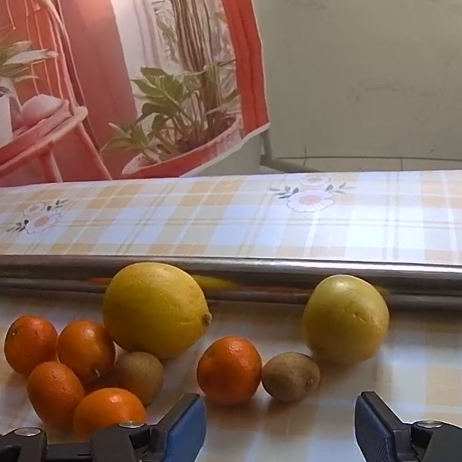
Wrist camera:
<question>need distance the lemon located at x=154, y=307 to the kiwi located at x=292, y=373
In millimetres, please. Just the number.</question>
<answer>82</answer>
<question>Could a parallel gripper set to 100mm close around the lemon located at x=154, y=307?</question>
<answer>Yes.</answer>
<question>Depth of the kiwi located at x=292, y=373 from the viewer (millimetres)? Just the number.</question>
<answer>232</answer>
<question>Do you know how wide the kiwi located at x=292, y=373 is (millimetres)? Just the number.</question>
<answer>28</answer>
